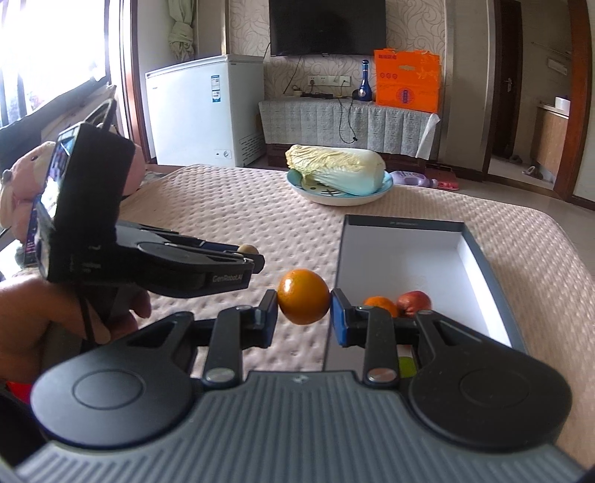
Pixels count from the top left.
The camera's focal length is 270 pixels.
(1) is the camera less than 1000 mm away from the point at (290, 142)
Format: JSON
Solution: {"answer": false}
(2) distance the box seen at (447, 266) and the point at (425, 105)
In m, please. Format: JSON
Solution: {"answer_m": 1.501}
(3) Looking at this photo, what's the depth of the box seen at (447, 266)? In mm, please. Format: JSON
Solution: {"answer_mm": 322}
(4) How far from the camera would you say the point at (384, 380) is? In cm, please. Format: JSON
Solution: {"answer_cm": 5.4}
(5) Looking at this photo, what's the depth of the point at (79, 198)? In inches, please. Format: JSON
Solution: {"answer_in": 3.6}
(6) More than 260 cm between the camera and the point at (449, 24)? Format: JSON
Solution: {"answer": false}
